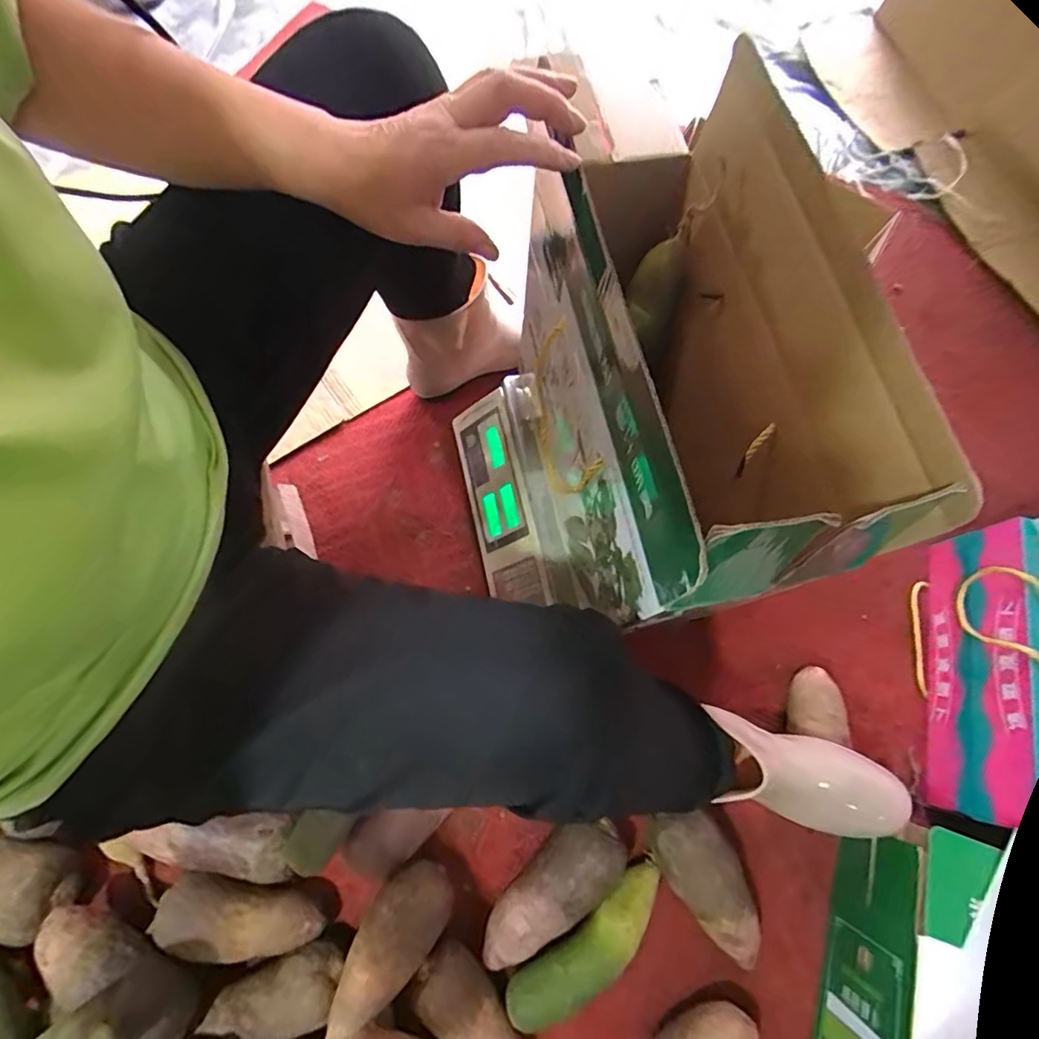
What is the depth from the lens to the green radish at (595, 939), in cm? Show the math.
Opposite edges: (508, 1021), (660, 880)
True size parallel to the image plane ≈ 21.3 cm
Size in pixels = √((660 − 508)² + (1021 − 880)²) = 207 px
Focal length ≈ 520 px
Distance from the camera = focal length × true size ÷ size in pixels = 520 × 21.3 ÷ 207 = 53.5 cm
